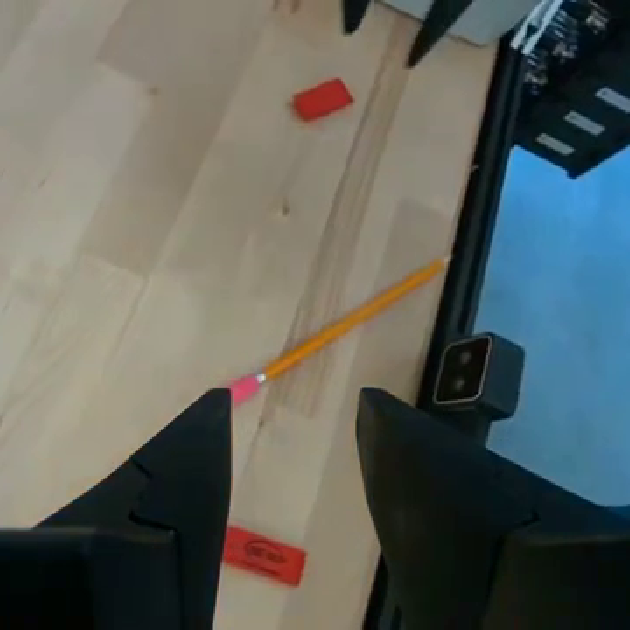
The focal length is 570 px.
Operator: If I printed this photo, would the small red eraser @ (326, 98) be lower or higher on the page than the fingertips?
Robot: Higher.
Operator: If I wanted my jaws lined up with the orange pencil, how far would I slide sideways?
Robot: Left by 8 mm.
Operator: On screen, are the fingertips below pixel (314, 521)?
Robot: No.
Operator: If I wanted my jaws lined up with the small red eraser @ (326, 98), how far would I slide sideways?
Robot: Right by 53 mm.
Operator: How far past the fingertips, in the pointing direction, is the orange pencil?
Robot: Approximately 210 mm.
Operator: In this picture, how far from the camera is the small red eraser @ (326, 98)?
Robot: Approximately 419 mm.
